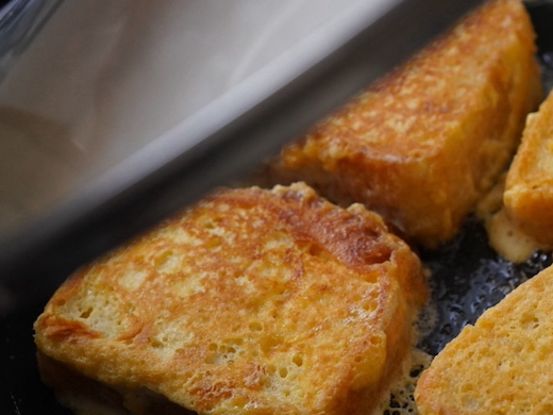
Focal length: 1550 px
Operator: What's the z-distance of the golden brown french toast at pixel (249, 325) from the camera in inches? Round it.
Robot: approximately 16in
